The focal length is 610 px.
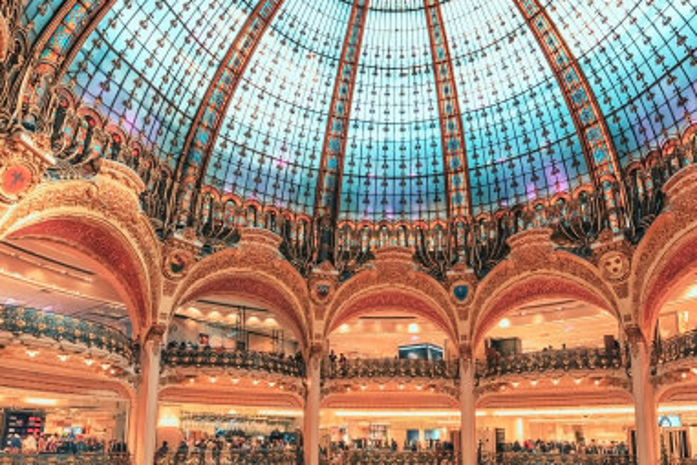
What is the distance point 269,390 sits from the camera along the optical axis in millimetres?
33516

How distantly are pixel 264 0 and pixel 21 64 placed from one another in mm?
11353

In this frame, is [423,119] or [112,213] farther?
[423,119]

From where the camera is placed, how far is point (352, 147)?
34.7 m

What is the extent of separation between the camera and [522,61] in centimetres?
3029

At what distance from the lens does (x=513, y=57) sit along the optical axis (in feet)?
99.8

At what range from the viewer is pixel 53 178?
2395 centimetres

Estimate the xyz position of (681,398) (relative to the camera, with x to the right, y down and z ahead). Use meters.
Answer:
(15.87, 7.86, 27.09)

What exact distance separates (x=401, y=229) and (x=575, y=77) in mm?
11997

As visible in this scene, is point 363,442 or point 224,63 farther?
point 363,442

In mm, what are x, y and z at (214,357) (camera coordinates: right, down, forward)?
(-6522, 6239, 30173)

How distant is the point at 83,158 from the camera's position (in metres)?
25.2

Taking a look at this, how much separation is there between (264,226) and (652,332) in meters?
20.5

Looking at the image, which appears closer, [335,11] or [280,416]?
[335,11]

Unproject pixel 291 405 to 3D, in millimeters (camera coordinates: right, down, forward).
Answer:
(-3238, 10051, 34788)

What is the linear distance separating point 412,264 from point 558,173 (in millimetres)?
9184

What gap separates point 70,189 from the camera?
2490 cm

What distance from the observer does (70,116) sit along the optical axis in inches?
992

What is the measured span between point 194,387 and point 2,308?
449 inches

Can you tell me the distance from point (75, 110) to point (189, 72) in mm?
6042

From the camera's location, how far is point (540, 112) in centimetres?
3100
